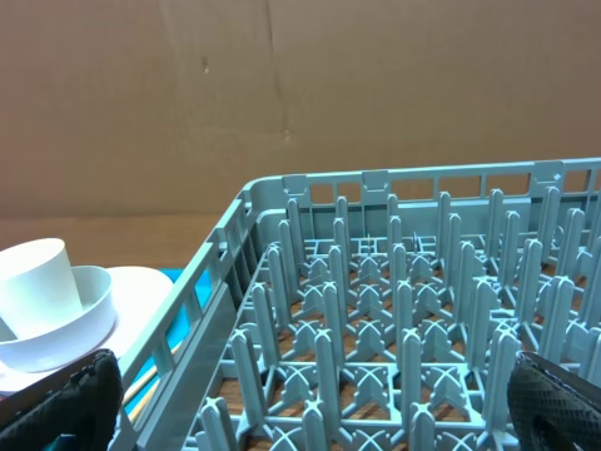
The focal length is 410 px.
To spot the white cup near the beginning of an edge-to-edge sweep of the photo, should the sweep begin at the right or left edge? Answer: left
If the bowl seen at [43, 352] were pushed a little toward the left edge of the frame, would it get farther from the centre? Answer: yes
